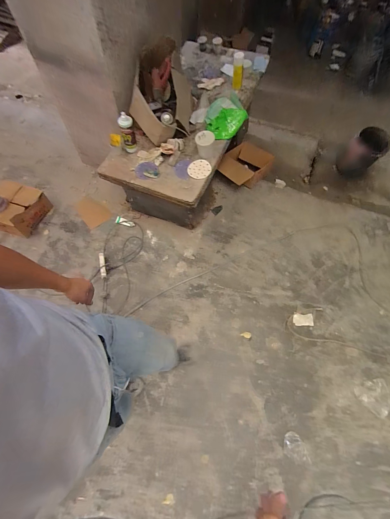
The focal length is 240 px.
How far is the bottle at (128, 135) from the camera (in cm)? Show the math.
Edge pixels: (123, 111), (130, 153)
True span ≈ 26.7 cm
Span in the image = √((130 − 123)² + (153 − 111)²) = 43 px
Depth = focal length × true span ÷ span in the image = 240 × 26.7 ÷ 43 = 149.0 cm
